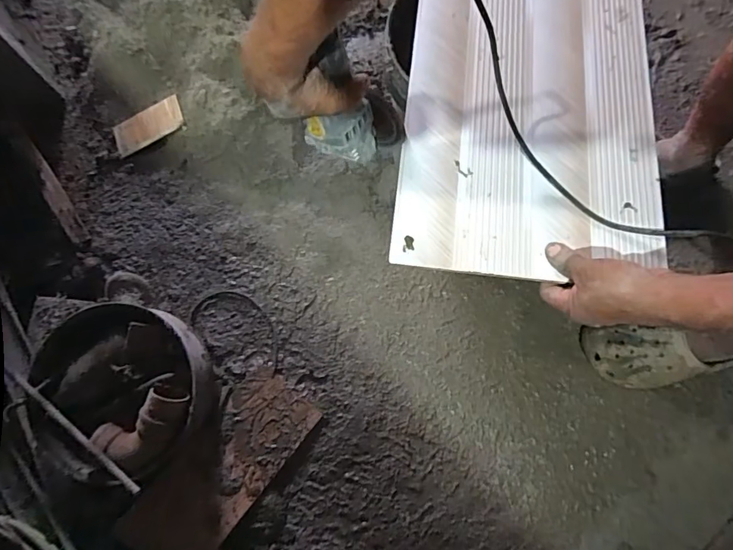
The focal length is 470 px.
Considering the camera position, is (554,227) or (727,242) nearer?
(554,227)

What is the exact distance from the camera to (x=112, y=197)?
3.208 ft

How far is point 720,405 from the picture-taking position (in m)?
0.815

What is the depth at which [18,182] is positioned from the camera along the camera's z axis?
3.094 ft

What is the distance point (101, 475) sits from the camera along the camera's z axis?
73.7 centimetres

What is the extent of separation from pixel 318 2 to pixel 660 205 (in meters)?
0.441

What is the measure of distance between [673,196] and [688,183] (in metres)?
0.036

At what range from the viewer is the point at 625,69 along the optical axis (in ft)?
1.994

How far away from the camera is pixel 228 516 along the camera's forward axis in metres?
0.761

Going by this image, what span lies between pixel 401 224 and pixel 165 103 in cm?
68.5

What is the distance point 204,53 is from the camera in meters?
0.939

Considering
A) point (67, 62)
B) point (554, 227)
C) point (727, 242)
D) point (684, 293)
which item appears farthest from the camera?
point (67, 62)

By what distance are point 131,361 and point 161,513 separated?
0.253 metres

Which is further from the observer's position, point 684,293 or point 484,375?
point 484,375

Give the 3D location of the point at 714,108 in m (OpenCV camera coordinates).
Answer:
(0.545, -0.261, 0.740)

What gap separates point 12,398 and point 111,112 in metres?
0.617

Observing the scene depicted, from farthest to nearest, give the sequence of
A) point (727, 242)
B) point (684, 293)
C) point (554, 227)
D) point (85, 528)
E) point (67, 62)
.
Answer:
point (67, 62), point (727, 242), point (85, 528), point (554, 227), point (684, 293)

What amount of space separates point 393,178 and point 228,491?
630mm

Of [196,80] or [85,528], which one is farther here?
[196,80]

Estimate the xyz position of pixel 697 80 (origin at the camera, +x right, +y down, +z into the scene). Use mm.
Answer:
(710, -417, 1015)

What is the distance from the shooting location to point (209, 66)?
3.088 feet

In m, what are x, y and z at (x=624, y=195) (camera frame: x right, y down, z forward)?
(0.295, -0.091, 0.541)

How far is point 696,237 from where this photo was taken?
36.54 inches
